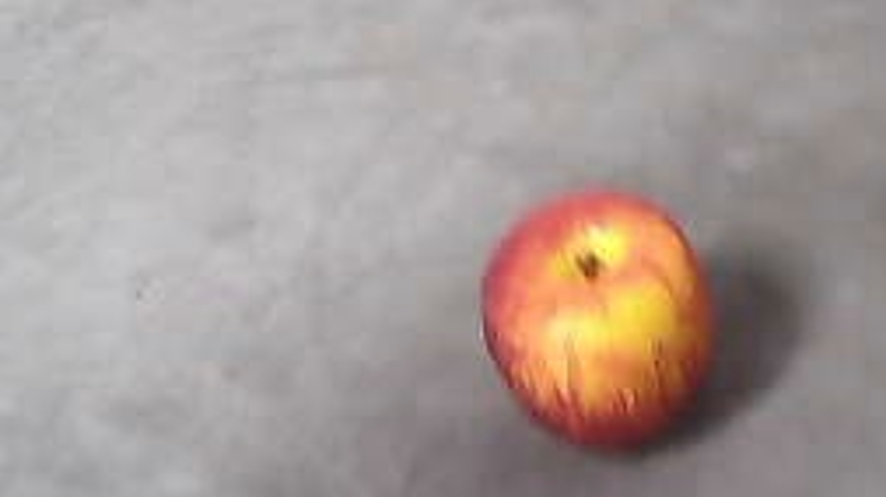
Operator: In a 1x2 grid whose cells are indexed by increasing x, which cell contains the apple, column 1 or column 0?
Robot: column 1
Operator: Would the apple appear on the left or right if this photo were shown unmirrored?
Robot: right
